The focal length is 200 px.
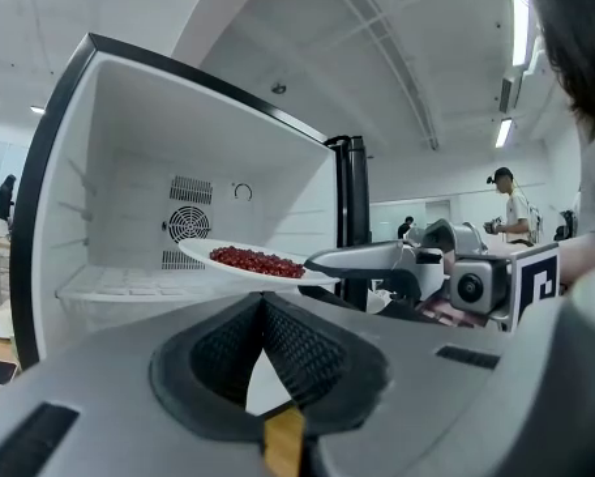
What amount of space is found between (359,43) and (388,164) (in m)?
3.530

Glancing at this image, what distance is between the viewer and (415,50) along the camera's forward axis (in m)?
1.835

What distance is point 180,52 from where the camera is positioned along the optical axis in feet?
2.428

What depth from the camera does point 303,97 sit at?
289.5 cm

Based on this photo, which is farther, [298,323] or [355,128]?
[355,128]

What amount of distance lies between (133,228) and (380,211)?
17.771 feet

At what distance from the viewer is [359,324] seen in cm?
8.2

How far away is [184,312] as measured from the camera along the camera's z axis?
0.080 meters

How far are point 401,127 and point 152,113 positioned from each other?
495.4 centimetres

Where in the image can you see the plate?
(202,255)

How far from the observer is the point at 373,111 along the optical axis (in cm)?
331.7

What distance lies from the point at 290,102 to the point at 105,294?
12.382ft

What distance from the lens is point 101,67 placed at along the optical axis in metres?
0.080

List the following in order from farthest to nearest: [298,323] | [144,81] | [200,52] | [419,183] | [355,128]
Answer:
[419,183]
[355,128]
[200,52]
[144,81]
[298,323]

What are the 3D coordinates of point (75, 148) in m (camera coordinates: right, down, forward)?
(-0.200, -0.073, 0.096)

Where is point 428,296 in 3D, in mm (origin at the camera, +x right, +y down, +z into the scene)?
(105, 48, 151)

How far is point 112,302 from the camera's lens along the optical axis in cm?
14.0

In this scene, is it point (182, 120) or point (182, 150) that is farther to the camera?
point (182, 150)
